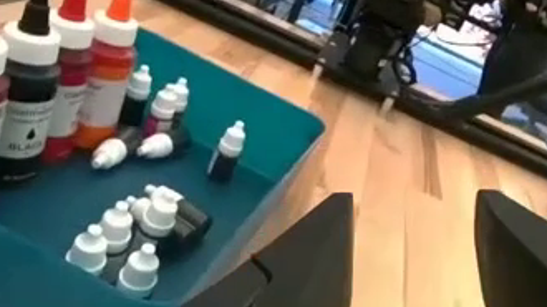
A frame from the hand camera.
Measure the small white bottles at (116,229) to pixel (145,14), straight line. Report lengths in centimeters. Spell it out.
Forty-seven centimetres
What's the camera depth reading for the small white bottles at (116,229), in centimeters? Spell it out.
Twenty-nine centimetres
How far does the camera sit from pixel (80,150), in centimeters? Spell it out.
Forty-one centimetres
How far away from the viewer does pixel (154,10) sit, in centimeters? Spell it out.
Seventy-two centimetres
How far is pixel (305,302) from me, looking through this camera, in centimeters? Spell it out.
Seven centimetres
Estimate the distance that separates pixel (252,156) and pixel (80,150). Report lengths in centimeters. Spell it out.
Thirteen centimetres
